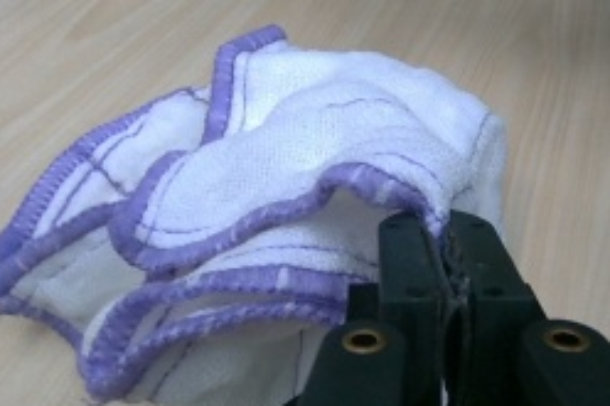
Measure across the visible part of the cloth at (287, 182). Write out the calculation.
Actual size ≈ 11.6 cm
Opposite edges: (78, 357), (424, 69)
Size in the image = √((424 − 78)² + (357 − 69)²) = 450 px
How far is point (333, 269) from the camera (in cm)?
10.1
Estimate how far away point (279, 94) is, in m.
0.156
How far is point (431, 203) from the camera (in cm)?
10.6
